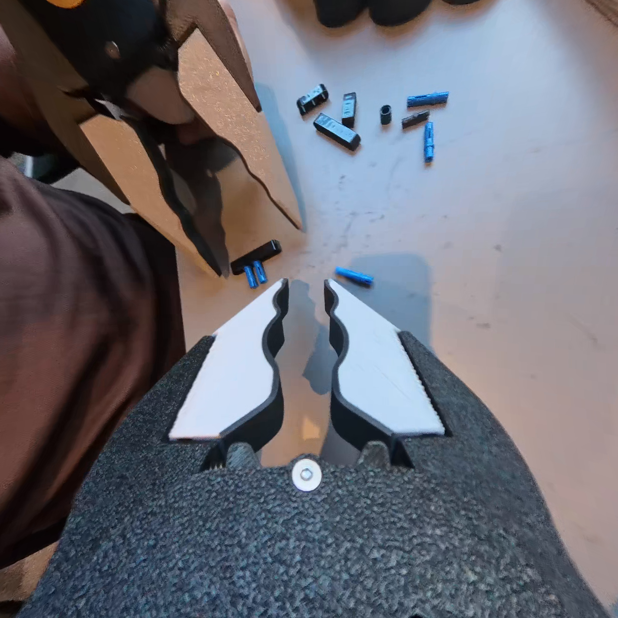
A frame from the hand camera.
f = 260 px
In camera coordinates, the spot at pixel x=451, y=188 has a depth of 15 centimeters.
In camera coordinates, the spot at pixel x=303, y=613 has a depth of 4 centimeters.
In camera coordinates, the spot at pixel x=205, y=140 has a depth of 22 centimeters.
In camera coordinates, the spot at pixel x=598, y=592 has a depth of 11 centimeters.
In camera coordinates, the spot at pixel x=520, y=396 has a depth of 13 centimeters.
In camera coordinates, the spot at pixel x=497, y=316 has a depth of 13 centimeters.
